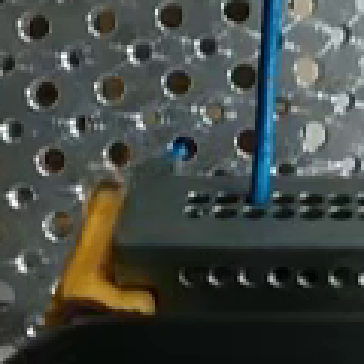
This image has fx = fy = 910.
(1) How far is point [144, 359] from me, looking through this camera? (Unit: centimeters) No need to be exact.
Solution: 8 cm
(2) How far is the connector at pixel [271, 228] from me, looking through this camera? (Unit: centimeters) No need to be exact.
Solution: 12 cm
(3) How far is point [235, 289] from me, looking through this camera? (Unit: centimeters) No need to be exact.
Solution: 12 cm
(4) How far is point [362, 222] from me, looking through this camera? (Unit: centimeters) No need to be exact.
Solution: 12 cm
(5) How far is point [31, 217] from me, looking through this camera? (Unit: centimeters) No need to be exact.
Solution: 29 cm
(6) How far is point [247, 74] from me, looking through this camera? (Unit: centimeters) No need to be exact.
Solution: 28 cm
